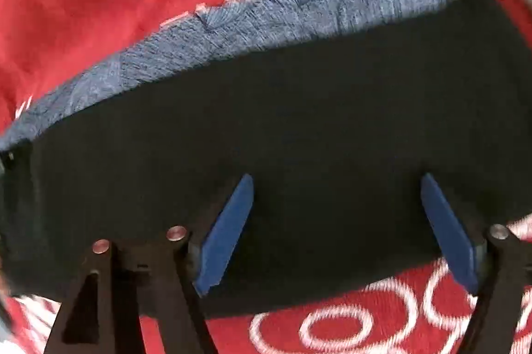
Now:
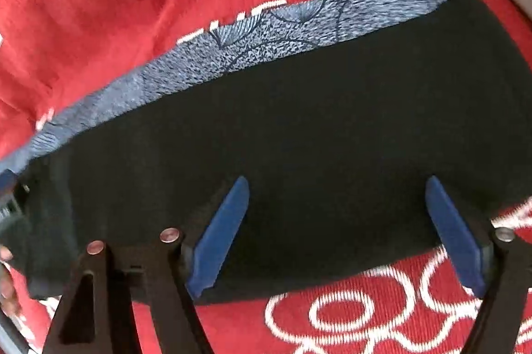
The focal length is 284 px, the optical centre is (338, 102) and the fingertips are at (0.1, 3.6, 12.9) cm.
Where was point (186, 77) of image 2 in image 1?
[167, 63]
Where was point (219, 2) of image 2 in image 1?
out of view
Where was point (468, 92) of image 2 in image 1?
[480, 95]
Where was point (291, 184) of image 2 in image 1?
[293, 178]
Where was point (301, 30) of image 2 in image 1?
[296, 14]
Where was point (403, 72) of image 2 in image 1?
[410, 69]
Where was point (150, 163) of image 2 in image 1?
[132, 155]
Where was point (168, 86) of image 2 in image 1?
[147, 72]
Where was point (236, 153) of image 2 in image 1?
[231, 144]
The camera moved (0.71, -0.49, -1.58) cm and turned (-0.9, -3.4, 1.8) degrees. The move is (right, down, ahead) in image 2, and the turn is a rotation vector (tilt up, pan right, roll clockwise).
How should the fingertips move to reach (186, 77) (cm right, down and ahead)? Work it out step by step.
Match in image 1: (167, 63)
Lens distortion: significant, but it mostly cancels in the depth
Corrected for the turn = (167, 63) rotated by (0.9, 3.4, -1.8) degrees = (188, 65)
Shift in y = 65 - 77 = -12 px
Pixels from centre = 65 - 102 = -37 px
Depth = (focal length × move down - pixels from centre × move ahead) / shift = (284 × (-0.49) - (-37) × (-1.58)) / (-12) = (-139.16 - 58.46) / (-12) = -197.62 / (-12) = 16.5 cm
Right of the camera ≈ -9.9 cm
Down from the camera ≈ -1.6 cm
From the fingertips = (right, down, depth) - fingertips = (-9.9, -1.6, 16.5) - (0.1, 3.6, 12.9) = (-10.0, -5.2, 3.6) cm
Between the fingers? no
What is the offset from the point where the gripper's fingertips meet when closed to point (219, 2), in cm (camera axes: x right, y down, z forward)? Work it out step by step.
Match in image 1: out of view, so can't triangulate
Depth ≈ 20.0 cm
Right of the camera ≈ -9.4 cm
Down from the camera ≈ -8.0 cm
From the fingertips = (right, down, depth) - fingertips = (-9.4, -8.0, 20.0) - (0.1, 3.6, 12.9) = (-9.5, -11.6, 7.1) cm
Between the fingers? no
